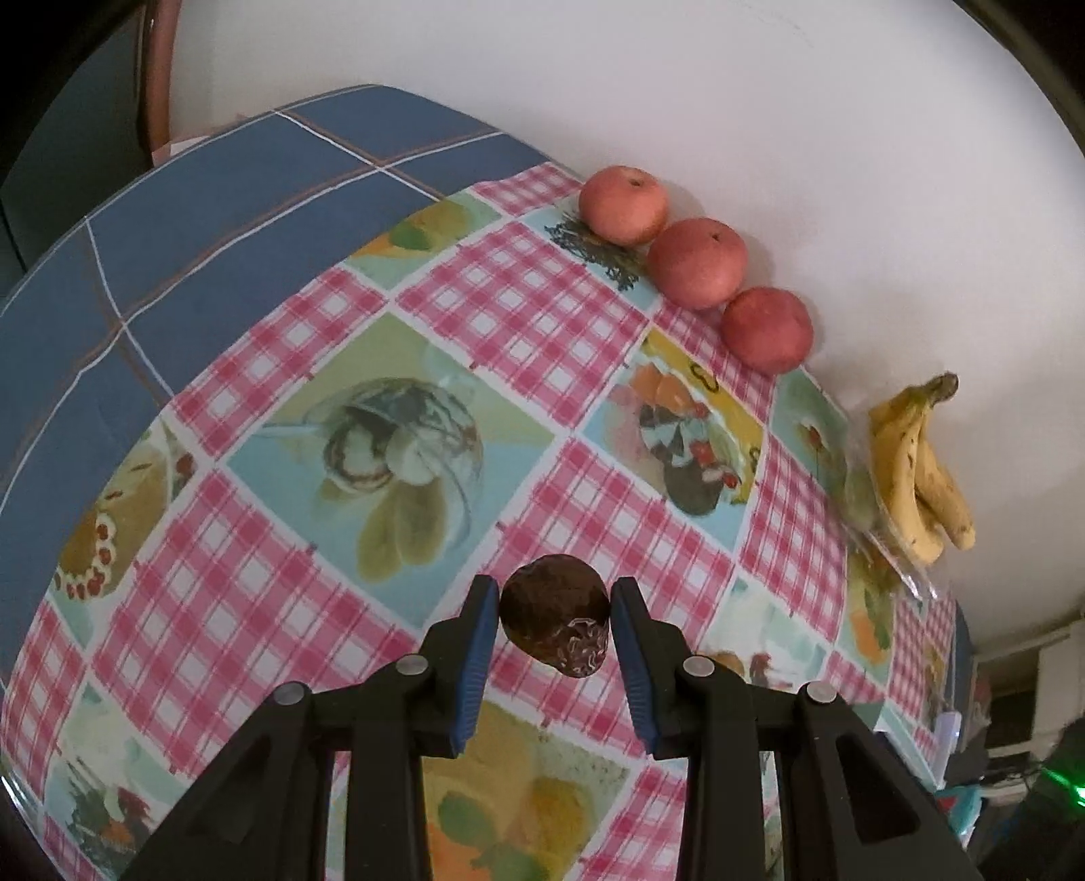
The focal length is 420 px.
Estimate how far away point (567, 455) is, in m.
0.213
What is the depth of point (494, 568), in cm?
18.0
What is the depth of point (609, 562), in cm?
20.2
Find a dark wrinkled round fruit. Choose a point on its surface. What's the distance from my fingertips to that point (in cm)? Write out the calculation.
Where the fingertips would meet: pixel (548, 585), depth ≈ 13.1 cm
Dark wrinkled round fruit: pixel (555, 604), depth ≈ 11.5 cm
Ahead = object depth − fingertip depth = 11.5 − 13.1 = -1.6 cm
Right of the fingertips ≈ 0.2 cm
Down from the fingertips ≈ 0.1 cm
Straight-line distance = √(ahead² + right² + down²) = √((-1.6)² + 0.2² + 0.1²) = 1.6 cm
